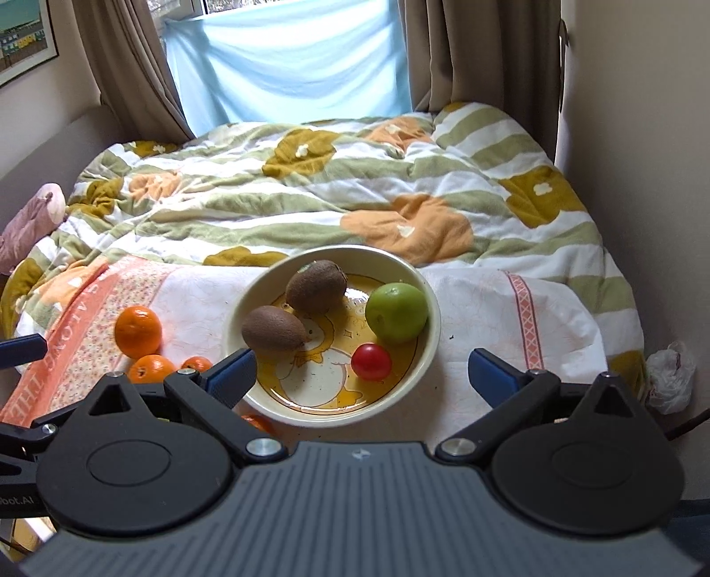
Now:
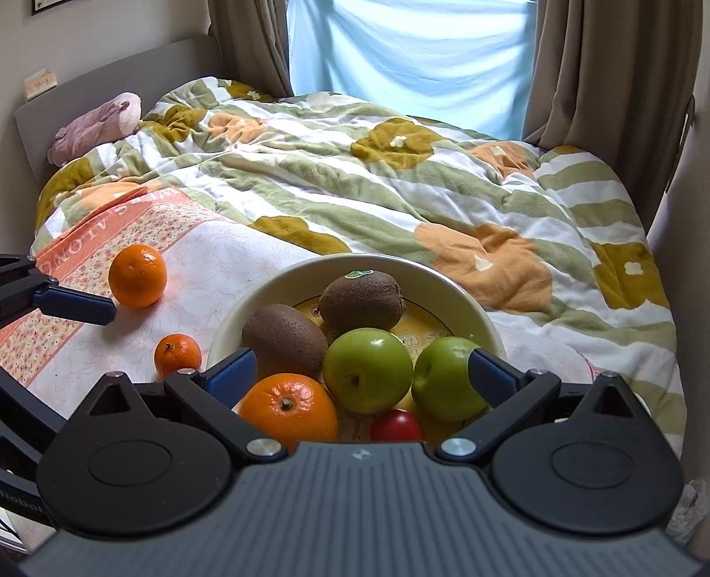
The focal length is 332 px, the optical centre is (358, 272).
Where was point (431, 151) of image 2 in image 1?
[333, 150]
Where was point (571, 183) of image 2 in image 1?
[466, 135]
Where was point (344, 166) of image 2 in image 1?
[262, 188]
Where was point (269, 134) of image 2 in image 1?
[186, 181]
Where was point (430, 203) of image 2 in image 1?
[346, 195]
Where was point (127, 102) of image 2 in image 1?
[50, 193]
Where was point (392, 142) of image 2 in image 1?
[297, 153]
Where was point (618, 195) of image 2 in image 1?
[512, 131]
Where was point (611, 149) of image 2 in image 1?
[496, 92]
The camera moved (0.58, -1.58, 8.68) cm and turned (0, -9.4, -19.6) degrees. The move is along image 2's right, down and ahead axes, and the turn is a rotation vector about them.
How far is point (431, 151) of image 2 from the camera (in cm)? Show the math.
In image 1: (333, 150)
Lens distortion: too large to triangulate
Depth ≈ 80.3 cm
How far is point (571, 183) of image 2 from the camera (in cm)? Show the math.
In image 1: (466, 135)
Lens distortion: too large to triangulate
Depth ≈ 78.0 cm
